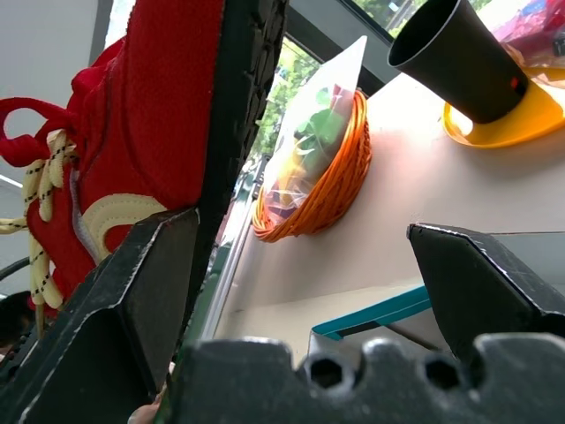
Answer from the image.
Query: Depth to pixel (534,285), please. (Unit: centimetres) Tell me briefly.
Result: The camera is separated from pixel (534,285) by 6.3 centimetres.
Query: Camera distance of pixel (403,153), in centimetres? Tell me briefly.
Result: Measured from the camera, pixel (403,153) is 45.6 centimetres away.
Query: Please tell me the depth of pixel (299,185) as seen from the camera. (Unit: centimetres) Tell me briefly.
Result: In this image, the depth of pixel (299,185) is roughly 48.3 centimetres.
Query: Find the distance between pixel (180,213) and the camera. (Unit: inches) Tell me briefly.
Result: The depth of pixel (180,213) is 3.6 inches.
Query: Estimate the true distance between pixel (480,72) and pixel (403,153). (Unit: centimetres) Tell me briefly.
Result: The segment joining pixel (480,72) and pixel (403,153) has a length of 16.2 centimetres.
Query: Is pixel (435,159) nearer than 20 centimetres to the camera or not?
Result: no
